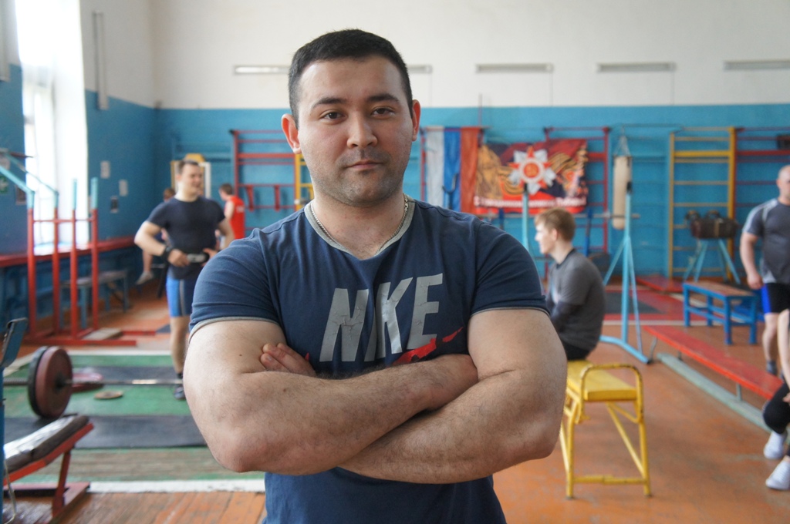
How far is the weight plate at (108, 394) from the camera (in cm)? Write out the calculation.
Edge pixels: (93, 396), (123, 395)
Real size: about 21.0 cm
Apparent size = sqrt((123 - 93)^2 + (396 - 395)^2) = 30 px
Focal length: about 880 px
Distance from the camera = focal length * real size / apparent size = 880 * 21.0 / 30 = 616.0 cm
